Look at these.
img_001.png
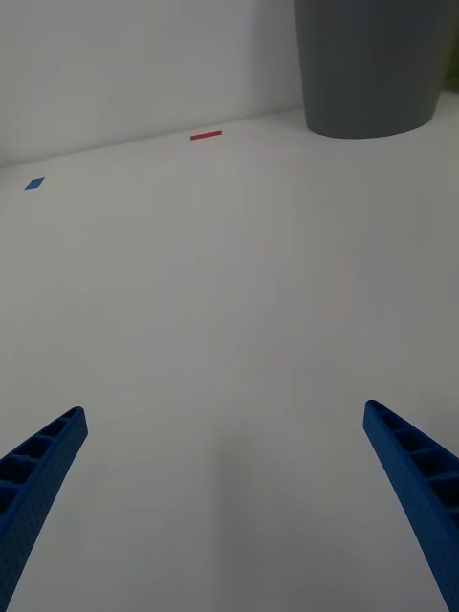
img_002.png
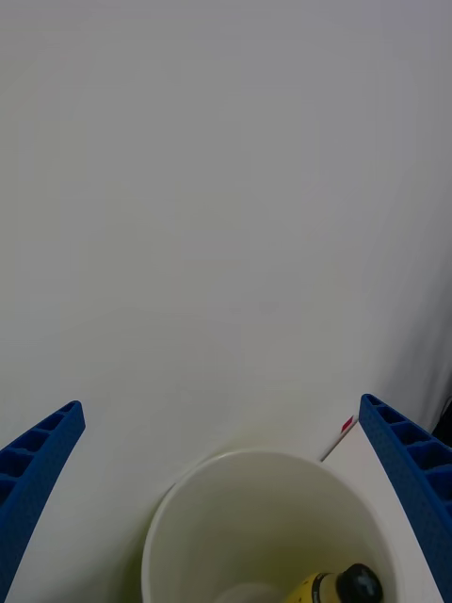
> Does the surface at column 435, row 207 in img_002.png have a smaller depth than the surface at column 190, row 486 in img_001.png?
no
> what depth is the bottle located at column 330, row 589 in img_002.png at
around 12.0 inches
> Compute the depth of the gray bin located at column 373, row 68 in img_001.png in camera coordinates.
around 15.2 inches
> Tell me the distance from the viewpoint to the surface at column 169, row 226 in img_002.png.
around 10.0 inches
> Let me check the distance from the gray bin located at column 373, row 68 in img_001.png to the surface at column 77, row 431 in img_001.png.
around 17.2 inches
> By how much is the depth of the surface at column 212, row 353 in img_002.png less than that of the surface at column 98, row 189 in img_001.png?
4.8 inches
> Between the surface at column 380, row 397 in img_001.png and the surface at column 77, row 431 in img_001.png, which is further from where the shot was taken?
the surface at column 380, row 397 in img_001.png
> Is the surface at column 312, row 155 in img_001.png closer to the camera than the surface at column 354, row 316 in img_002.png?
yes
